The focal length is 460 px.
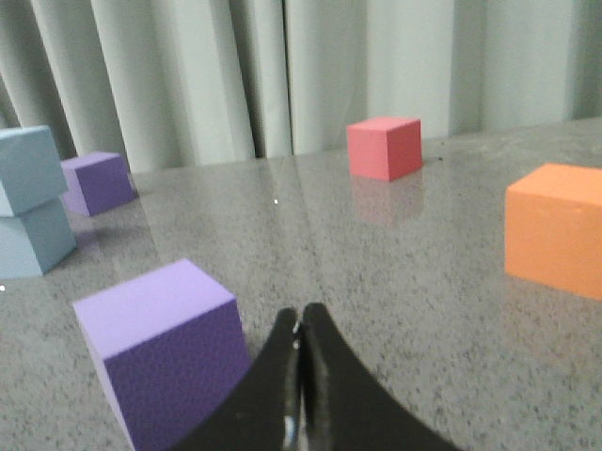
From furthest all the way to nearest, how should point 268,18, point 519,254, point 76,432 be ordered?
point 268,18 > point 519,254 > point 76,432

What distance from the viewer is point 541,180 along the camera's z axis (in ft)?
0.978

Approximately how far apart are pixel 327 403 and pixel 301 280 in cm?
27.0

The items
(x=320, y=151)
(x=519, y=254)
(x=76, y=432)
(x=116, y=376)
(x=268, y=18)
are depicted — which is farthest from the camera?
(x=320, y=151)

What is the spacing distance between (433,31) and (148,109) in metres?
0.425

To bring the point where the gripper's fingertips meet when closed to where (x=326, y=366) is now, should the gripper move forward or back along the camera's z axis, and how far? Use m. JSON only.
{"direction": "back", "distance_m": 0.032}

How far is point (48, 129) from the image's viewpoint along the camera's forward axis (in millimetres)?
407

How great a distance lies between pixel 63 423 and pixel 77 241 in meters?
0.271

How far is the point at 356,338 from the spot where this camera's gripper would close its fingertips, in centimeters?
16.3

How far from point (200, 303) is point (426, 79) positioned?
55.5 centimetres

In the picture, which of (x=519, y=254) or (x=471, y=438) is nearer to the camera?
(x=471, y=438)

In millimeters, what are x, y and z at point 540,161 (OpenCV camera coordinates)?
(271, -60, 522)

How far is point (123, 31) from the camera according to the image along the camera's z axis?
0.656 meters

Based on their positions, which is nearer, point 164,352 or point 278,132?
point 164,352

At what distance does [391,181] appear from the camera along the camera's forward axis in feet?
1.710

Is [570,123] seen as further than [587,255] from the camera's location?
Yes

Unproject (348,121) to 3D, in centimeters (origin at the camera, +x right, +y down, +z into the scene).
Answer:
(7.7, -14.2, 70.9)

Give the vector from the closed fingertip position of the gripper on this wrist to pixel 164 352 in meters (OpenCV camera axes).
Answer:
(-0.060, 0.027, 0.083)

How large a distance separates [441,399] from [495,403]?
2.4 centimetres

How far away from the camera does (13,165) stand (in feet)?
1.239

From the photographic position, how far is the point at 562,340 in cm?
24.8

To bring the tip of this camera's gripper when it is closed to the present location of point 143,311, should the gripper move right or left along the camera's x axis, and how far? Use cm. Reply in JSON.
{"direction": "left", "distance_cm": 7.4}

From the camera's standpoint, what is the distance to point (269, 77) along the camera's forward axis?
66.2 cm

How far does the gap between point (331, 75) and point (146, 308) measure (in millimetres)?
531

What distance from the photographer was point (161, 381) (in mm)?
202

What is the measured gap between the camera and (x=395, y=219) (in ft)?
1.392

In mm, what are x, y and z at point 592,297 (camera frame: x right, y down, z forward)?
(174, 49, 277)
